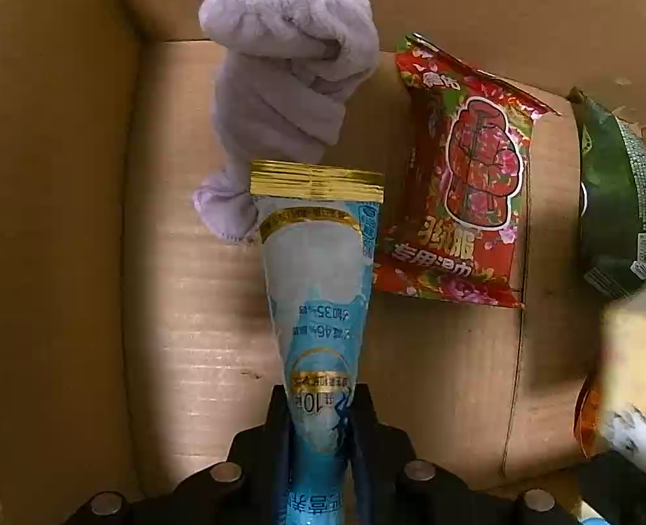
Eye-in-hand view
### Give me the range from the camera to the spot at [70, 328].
around 11.4 cm

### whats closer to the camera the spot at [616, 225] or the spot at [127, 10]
the spot at [127, 10]

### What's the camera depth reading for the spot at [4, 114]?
around 7.1 cm

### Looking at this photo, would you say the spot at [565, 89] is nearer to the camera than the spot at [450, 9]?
no

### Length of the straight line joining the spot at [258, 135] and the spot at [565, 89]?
around 18.1 cm

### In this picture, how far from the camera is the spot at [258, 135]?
around 12.4 cm

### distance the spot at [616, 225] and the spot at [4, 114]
around 25.4 cm

